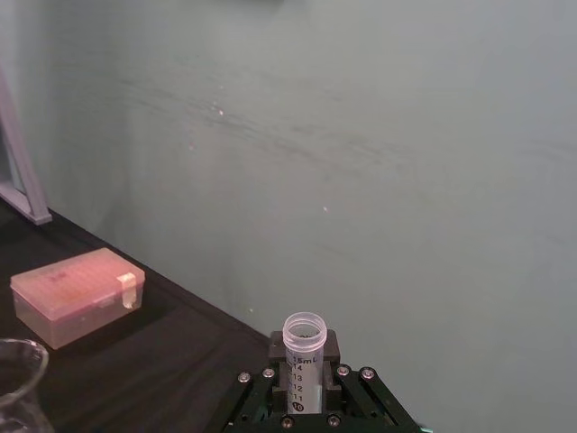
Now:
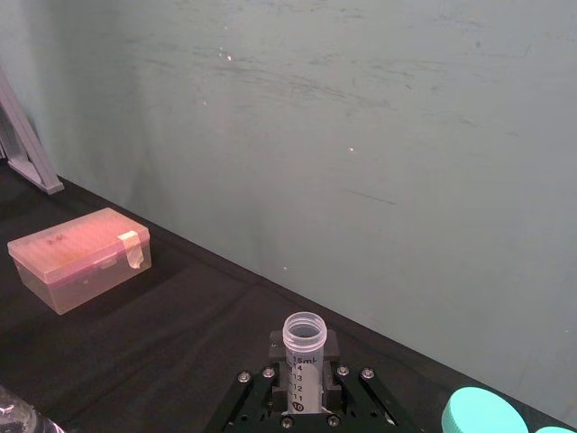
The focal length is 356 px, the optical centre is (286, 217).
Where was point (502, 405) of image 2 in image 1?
out of view
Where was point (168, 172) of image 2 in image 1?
[145, 207]
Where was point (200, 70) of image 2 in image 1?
[192, 119]
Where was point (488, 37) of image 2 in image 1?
[444, 132]
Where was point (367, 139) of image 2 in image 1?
[339, 200]
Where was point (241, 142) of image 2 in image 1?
[222, 188]
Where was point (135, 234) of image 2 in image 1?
[133, 276]
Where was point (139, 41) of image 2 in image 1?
[135, 84]
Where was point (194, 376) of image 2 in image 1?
[183, 413]
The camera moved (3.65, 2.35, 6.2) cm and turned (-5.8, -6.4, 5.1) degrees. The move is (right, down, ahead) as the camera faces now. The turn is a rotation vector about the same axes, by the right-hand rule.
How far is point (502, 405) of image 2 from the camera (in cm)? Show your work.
In image 1: out of view, so can't triangulate
Depth by eye ≈ 16.7 cm
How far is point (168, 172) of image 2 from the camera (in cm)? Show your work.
In image 1: (145, 207)
Lens distortion: small
Corrected for the turn = (145, 207) rotated by (5.8, 6.4, -5.1) degrees = (187, 182)
Parallax in x = 187 − 168 = 19 px
Pixels from centre = 187 − 286 = -99 px
Depth = (focal length × move right − pixels from centre × move ahead) ÷ parallax = (356 × 3.65 − (-99) × 6.2) ÷ 19 = (1299.4 − (-613.8)) ÷ 19 = 1913.2 ÷ 19 = 100.7 cm
